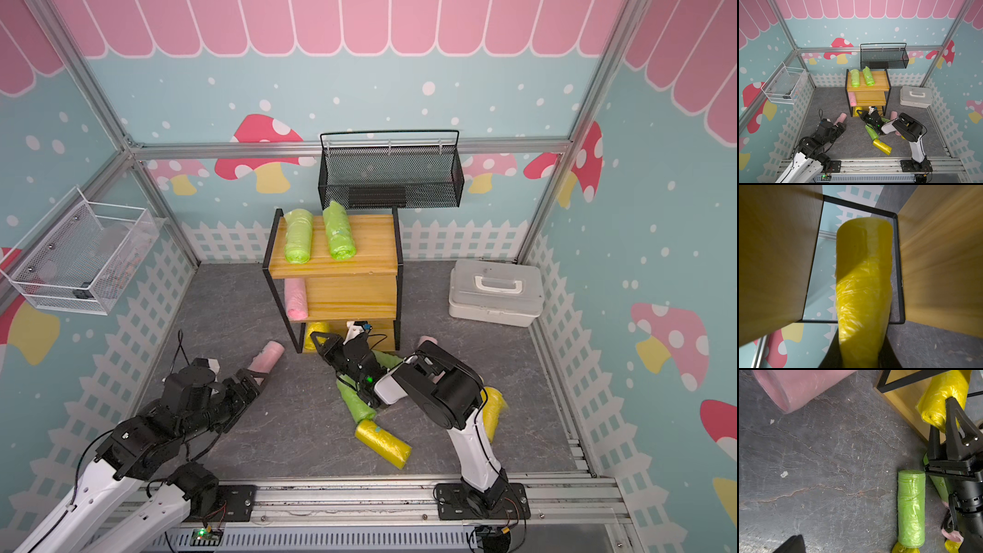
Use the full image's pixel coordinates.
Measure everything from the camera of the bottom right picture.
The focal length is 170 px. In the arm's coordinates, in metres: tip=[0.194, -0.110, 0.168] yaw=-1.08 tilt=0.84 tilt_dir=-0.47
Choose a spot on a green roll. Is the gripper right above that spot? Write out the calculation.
Green roll: pixel (911, 509)
Spot straight below the gripper: (797, 492)
Error right in the image ≈ 0.184 m
Error up in the image ≈ -0.053 m
Image right, in the arm's axes = (cos(yaw), sin(yaw)) = (cos(-1.08), sin(-1.08)) = (0.471, -0.882)
Image up, in the arm's axes = (-sin(yaw), cos(yaw)) = (0.882, 0.471)
Move = error right × image right + error up × image up = 0.184 × (0.471, -0.882) + (-0.053) × (0.882, 0.471) = (0.040, -0.187) m
New position = tip + move = (0.194, -0.110) + (0.040, -0.187) = (0.234, -0.297) m
Distance to move = √(0.040² + (-0.187)²) = 0.191 m
Lined up (within 0.02 m)? 0.191 ≥ 0.02, so no
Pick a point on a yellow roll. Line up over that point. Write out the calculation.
Yellow roll: pixel (948, 382)
Spot straight below the gripper: (797, 492)
Error right in the image ≈ 0.162 m
Error up in the image ≈ 0.137 m
Image right, in the arm's axes = (cos(yaw), sin(yaw)) = (cos(-1.08), sin(-1.08)) = (0.471, -0.882)
Image up, in the arm's axes = (-sin(yaw), cos(yaw)) = (0.882, 0.471)
Move = error right × image right + error up × image up = 0.162 × (0.471, -0.882) + 0.137 × (0.882, 0.471) = (0.197, -0.078) m
New position = tip + move = (0.194, -0.110) + (0.197, -0.078) = (0.391, -0.188) m
Distance to move = √(0.197² + (-0.078)²) = 0.212 m
Lined up before the move (within 0.02 m)? 0.212 ≥ 0.02, so no
